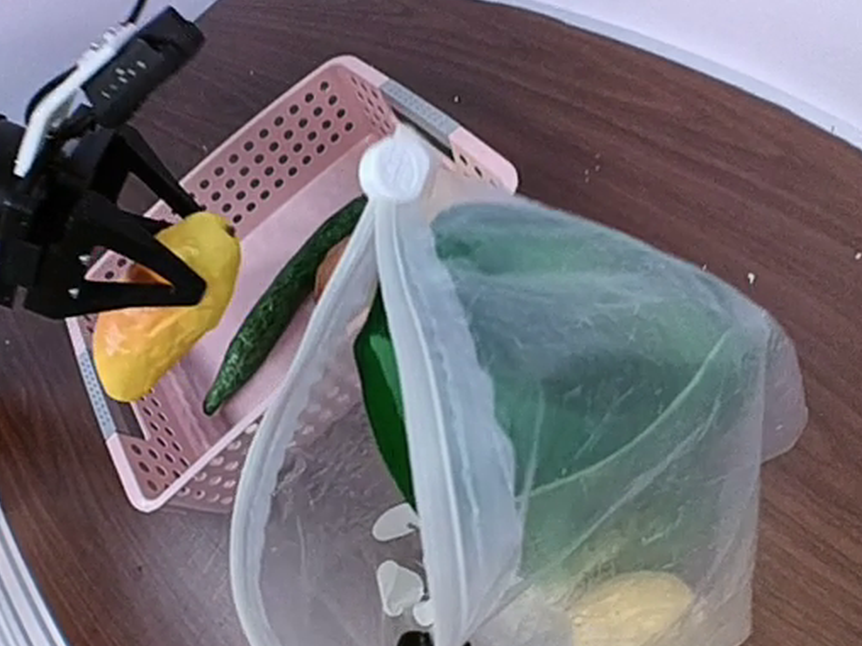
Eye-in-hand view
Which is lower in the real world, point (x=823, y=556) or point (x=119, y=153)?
point (x=823, y=556)
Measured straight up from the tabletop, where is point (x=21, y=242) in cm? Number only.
22.2
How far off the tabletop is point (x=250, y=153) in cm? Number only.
6.3
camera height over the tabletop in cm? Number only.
33.3
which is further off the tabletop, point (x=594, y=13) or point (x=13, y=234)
point (x=13, y=234)
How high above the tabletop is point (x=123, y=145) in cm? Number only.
19.1
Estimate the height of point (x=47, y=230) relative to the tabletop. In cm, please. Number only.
21.3
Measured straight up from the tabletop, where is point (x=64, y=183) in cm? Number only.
21.9
